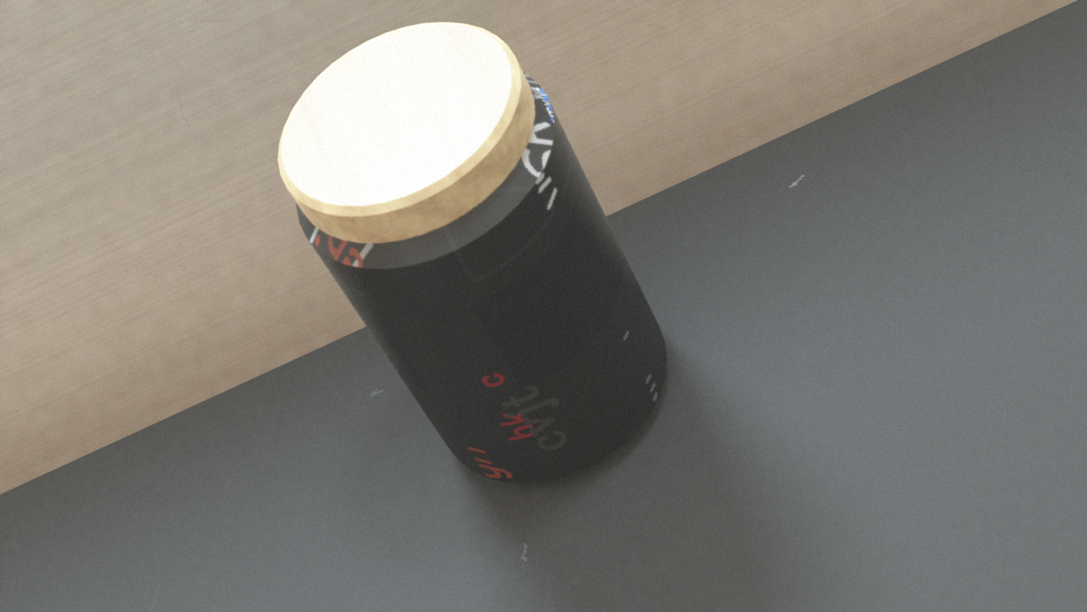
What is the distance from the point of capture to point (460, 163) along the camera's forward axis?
47.9 centimetres

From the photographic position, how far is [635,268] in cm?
61.8

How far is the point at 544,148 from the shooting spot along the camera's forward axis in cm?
50.0

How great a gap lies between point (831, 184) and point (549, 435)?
0.136 meters

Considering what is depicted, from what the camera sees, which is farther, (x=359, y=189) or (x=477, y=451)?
(x=477, y=451)

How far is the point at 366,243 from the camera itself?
1.625ft

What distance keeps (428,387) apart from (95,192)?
21.6cm

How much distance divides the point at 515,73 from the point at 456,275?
56 millimetres

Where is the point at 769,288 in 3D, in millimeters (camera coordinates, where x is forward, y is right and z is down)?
(592, 72, -6)

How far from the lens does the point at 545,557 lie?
0.557 metres

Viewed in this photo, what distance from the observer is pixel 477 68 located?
50.0 cm

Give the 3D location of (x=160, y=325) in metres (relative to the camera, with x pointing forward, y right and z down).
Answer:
(0.749, -0.155, 0.008)

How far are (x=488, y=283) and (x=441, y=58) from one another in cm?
6.4

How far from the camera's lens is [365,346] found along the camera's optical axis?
2.095 feet

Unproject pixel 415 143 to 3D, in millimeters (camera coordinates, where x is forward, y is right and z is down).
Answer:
(490, -34, -43)

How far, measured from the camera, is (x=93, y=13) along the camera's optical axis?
0.643 metres

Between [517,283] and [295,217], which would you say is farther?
[295,217]

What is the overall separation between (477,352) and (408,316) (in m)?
0.023

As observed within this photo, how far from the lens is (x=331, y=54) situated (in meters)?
0.680

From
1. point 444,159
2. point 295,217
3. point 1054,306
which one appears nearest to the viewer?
point 444,159

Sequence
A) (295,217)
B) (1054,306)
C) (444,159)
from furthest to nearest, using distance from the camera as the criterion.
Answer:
(295,217) → (1054,306) → (444,159)

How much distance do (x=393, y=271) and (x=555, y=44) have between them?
23.2 centimetres
